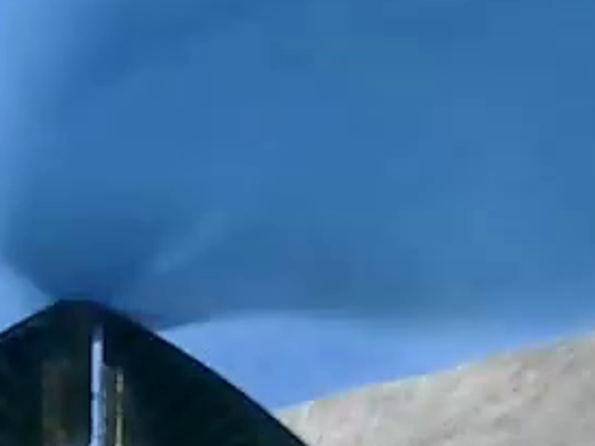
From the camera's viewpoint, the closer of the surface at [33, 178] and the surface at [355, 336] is the surface at [33, 178].
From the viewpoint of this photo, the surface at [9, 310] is 6 inches away.
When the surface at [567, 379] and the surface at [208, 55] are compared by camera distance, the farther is the surface at [567, 379].
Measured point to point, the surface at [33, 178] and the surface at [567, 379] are 4 inches apart.
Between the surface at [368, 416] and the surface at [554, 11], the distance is 4 inches.
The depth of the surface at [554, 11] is 5 inches.
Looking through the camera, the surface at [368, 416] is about 8 inches away.
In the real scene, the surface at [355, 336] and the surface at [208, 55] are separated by 2 inches, point to point.
